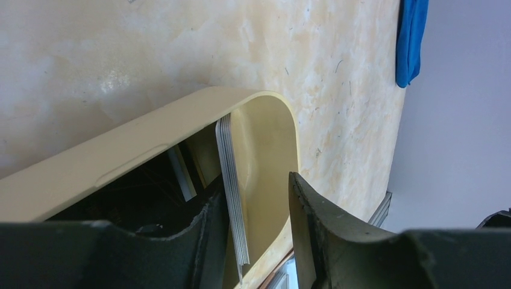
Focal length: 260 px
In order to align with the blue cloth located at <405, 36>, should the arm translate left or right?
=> Right
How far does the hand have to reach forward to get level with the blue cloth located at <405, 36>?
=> 13.8 inches
